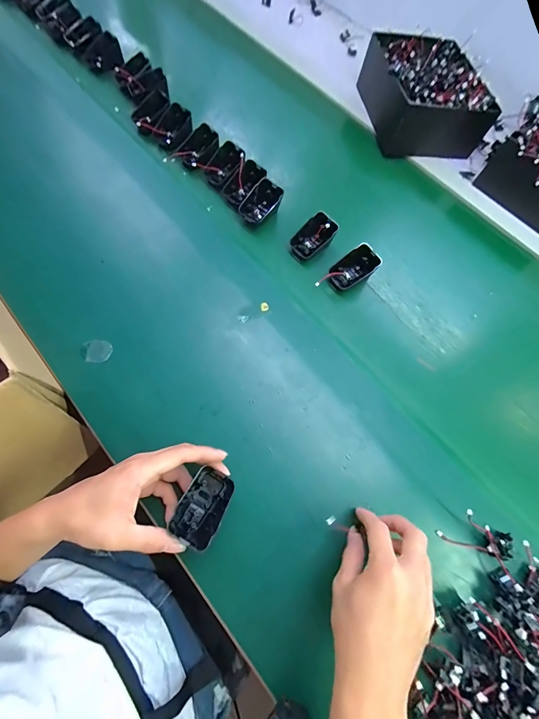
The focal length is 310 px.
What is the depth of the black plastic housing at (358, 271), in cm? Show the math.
Edge pixels: (331, 287), (375, 252)
Actual size ≈ 8.0 cm
Size in the image = √((375 − 331)² + (287 − 252)²) = 56 px
Depth = focal length × actual size ÷ size in the image = 310 × 8.0 ÷ 56 = 44.3 cm
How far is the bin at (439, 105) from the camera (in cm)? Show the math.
Edge pixels: (360, 97), (494, 97)
Actual size ≈ 25.4 cm
Size in the image = 494 − 360 = 134 px
Depth = focal length × actual size ÷ size in the image = 310 × 25.4 ÷ 134 = 58.8 cm
